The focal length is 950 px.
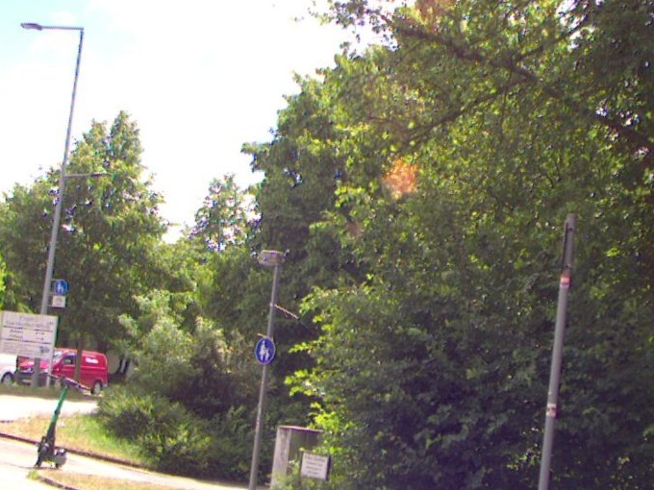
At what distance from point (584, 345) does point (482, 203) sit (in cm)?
473

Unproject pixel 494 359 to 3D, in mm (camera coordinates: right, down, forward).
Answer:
(1622, 1079, 9183)

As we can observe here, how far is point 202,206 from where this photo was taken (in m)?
36.9

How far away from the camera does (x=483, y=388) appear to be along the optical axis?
8833 mm

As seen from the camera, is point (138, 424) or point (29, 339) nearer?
point (138, 424)

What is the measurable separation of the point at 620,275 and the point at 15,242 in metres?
21.0

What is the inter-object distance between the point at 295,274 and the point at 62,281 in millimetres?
6980

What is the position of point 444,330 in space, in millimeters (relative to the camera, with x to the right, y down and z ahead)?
(1190, 833, 9600)

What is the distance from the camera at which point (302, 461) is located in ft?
44.5

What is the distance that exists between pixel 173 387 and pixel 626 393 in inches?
596

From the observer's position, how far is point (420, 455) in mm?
8829

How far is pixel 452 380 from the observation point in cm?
873

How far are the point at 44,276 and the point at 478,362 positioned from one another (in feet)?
67.7

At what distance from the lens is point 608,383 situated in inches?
320

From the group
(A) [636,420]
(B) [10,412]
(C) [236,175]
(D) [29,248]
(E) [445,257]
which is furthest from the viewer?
(C) [236,175]

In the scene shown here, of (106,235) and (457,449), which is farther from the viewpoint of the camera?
(106,235)

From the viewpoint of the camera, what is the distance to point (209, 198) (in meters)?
37.4

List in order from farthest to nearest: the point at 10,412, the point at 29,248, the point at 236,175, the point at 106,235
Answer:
1. the point at 236,175
2. the point at 106,235
3. the point at 29,248
4. the point at 10,412

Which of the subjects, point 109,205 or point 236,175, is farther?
point 236,175

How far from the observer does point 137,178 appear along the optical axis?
28.7 meters

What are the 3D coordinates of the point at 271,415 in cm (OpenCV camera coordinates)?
(-135, 395, 2254)

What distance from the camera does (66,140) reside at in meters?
27.2

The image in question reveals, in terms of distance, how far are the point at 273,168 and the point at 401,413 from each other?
17.4 metres
